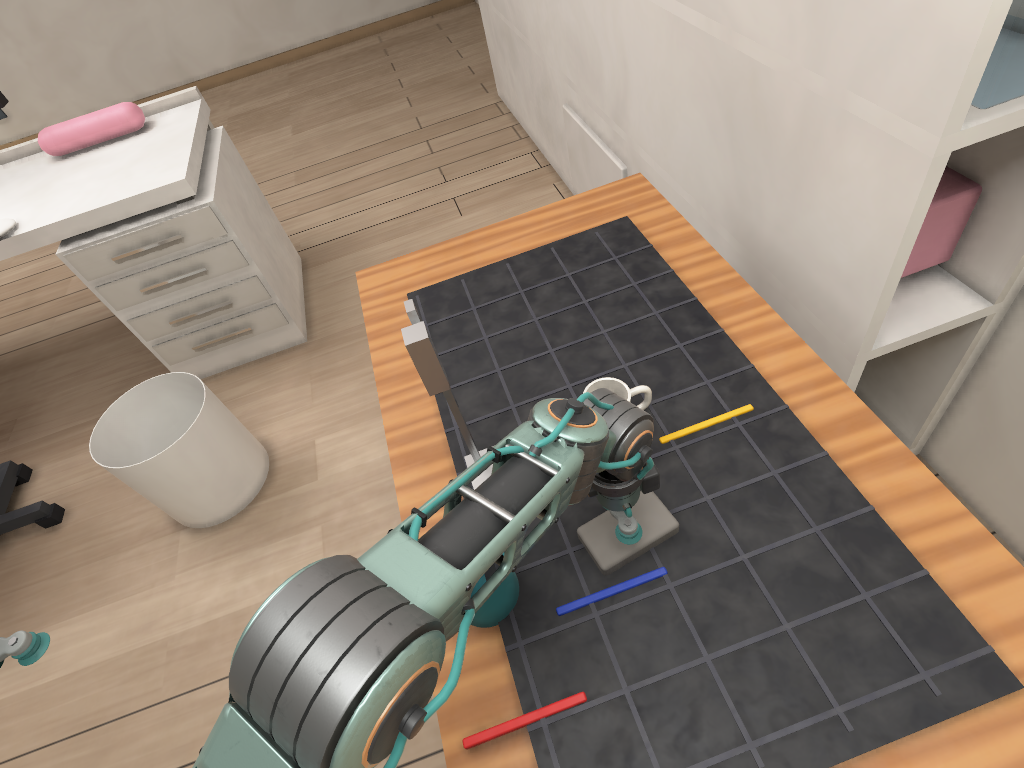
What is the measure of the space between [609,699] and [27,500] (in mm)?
2435

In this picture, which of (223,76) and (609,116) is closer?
(609,116)

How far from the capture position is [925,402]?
141.8 centimetres

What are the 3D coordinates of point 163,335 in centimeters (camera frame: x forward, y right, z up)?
(219.4, -133.7, 18.6)

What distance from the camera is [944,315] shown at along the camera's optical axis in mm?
1152

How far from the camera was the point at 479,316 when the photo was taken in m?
1.11

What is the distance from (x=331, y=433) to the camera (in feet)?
6.75

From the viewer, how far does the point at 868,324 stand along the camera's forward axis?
3.505 feet

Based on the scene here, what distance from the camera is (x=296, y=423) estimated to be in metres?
2.12

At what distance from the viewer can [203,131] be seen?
222.8 cm

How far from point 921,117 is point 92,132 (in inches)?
103.85

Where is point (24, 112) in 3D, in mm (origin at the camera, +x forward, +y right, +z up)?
(4586, -3909, 2177)

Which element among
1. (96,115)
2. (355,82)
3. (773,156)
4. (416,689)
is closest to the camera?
(416,689)

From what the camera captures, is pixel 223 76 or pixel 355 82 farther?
pixel 223 76

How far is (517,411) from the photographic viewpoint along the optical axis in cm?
94.4

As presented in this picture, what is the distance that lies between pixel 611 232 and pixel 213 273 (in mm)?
1565

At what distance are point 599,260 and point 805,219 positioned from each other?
416mm

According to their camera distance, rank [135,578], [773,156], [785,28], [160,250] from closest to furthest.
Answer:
[785,28]
[773,156]
[135,578]
[160,250]

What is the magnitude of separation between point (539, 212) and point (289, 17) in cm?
462.0

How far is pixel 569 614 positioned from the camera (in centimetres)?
71.9

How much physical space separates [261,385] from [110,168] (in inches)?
36.49

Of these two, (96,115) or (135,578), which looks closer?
(135,578)

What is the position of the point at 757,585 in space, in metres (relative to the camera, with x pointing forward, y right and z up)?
(0.698, 0.299, -0.246)
